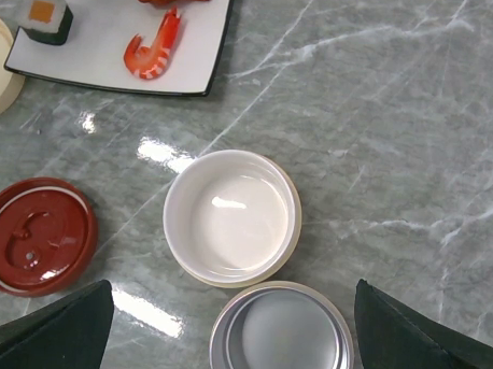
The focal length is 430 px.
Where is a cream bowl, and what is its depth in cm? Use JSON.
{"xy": [231, 209], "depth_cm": 38.6}
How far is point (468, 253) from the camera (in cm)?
36.7
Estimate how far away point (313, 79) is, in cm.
39.9
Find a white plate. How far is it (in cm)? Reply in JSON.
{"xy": [110, 15], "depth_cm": 42.3}
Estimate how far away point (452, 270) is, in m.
0.368
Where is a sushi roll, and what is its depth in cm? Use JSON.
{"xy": [45, 16], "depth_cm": 40.7}
